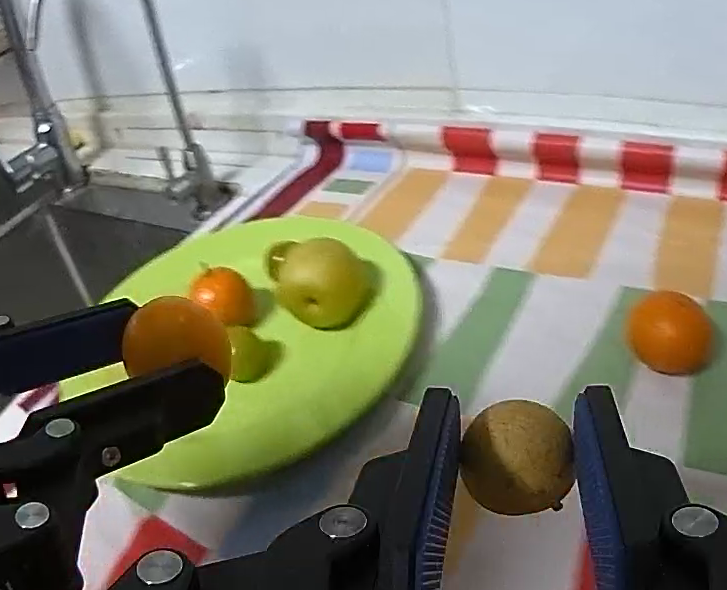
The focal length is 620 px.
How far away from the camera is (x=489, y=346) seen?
12.46 inches

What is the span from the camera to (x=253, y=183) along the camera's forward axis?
21.49 inches

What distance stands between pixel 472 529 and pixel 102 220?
52.0 cm

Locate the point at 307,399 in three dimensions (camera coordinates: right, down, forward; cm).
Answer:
(-2.9, 5.1, 30.3)

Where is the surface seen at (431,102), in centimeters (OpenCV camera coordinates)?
(5.1, -15.3, 47.5)

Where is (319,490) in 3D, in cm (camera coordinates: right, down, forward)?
(-2.3, 8.7, 26.8)

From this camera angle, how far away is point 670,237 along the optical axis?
0.35 meters

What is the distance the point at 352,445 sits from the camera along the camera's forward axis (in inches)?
11.22

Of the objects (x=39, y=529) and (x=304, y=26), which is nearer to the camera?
(x=39, y=529)

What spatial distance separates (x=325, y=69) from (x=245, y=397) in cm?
31.4

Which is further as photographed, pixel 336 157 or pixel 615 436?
pixel 336 157

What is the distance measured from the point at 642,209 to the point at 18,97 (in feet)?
3.16

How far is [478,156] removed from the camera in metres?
0.46

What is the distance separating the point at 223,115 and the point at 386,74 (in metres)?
0.20

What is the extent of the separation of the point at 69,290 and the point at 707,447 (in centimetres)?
50.6

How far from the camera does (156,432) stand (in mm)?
141

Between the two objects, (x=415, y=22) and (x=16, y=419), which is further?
(x=415, y=22)

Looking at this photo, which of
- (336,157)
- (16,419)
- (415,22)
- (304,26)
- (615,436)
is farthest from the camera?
(336,157)

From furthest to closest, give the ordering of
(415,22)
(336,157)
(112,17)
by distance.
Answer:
(112,17)
(336,157)
(415,22)

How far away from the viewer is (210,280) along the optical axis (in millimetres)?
353

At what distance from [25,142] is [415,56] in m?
0.75

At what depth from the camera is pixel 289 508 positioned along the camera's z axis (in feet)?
0.87

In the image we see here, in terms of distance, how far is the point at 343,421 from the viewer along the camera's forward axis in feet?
0.89
